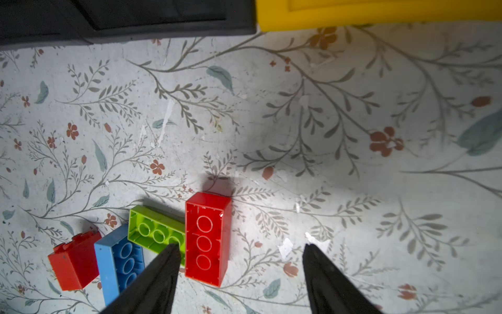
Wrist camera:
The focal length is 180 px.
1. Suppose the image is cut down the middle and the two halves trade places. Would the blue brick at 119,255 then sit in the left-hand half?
No
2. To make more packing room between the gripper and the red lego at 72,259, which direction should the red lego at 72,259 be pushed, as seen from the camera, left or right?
Left
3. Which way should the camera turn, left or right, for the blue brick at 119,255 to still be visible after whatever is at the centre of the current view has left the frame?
Left
